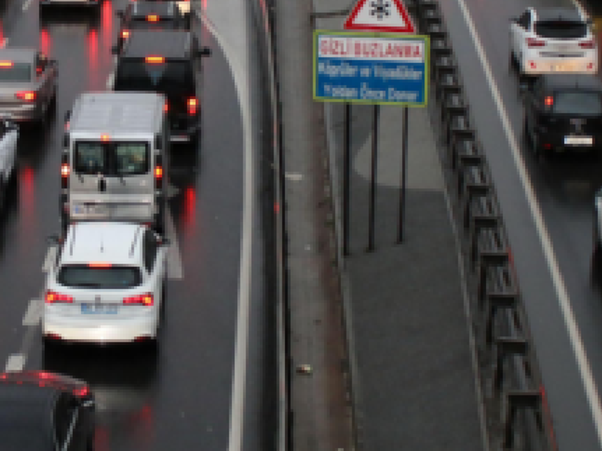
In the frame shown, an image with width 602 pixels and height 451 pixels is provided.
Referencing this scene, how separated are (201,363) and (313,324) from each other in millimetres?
2908

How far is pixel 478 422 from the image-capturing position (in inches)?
790

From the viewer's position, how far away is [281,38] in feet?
131

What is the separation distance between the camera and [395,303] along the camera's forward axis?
2438cm

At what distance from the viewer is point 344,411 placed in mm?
21200

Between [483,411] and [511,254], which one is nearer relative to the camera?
[483,411]

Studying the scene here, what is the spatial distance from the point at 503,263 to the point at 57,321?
19.8 feet

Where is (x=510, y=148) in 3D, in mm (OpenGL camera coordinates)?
(3805, 1414, -31570)

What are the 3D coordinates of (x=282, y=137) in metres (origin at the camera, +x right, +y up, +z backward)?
(-0.33, 1.61, -31.11)

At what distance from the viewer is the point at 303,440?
805 inches

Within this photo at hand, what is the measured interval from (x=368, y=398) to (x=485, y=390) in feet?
5.41

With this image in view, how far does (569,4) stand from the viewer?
4301 centimetres

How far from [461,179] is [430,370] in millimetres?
6336

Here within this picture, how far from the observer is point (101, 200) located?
83.5 feet

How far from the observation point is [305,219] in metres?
28.5

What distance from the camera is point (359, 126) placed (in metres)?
32.9

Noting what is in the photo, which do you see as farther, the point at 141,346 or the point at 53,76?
the point at 53,76

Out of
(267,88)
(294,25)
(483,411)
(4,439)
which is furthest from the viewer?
(294,25)

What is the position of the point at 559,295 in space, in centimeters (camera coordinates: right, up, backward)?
(366, -98, -2479)

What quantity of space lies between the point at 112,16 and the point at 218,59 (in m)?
5.09

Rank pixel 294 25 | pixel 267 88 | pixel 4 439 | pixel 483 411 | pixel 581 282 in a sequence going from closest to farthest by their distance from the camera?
pixel 4 439 < pixel 483 411 < pixel 581 282 < pixel 267 88 < pixel 294 25

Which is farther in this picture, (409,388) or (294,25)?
(294,25)

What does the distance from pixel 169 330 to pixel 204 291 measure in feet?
5.20
